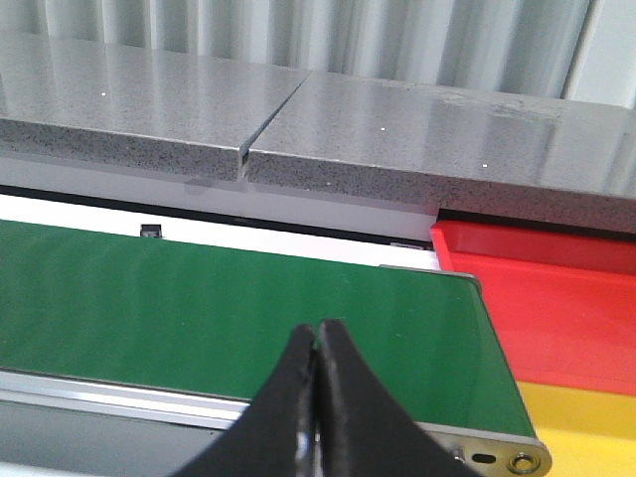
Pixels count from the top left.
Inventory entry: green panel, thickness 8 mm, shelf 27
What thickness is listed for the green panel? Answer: 8 mm
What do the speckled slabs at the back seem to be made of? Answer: They seem to be made of grey stone, like granite.
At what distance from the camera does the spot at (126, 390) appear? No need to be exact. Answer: 0.25 m
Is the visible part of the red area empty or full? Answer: Empty
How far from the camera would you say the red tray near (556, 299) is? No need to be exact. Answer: 0.49 m
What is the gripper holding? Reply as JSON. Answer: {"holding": null}
